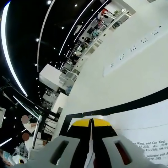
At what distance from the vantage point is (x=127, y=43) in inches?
7.12

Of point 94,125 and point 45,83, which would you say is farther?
point 45,83

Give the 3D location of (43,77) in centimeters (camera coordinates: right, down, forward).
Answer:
(-247.4, -40.0, 409.6)

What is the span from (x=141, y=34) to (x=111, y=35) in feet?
1.387

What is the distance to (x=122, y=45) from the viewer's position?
0.204 m

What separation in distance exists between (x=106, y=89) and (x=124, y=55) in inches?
4.09

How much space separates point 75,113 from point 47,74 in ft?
15.145

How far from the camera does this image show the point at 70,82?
3679 mm

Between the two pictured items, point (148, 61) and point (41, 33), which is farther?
point (41, 33)

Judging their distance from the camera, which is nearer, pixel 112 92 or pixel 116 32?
pixel 112 92

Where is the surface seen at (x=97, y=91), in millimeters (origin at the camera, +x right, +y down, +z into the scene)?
(36, 20, 193)

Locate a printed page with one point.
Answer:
(165, 141)

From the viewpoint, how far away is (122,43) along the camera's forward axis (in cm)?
21.3

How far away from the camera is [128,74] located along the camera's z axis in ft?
0.389

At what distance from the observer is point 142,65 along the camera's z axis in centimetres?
9.4

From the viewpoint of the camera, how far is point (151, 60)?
0.079 m

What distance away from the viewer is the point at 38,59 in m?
3.183

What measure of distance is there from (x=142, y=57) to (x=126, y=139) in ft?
0.441
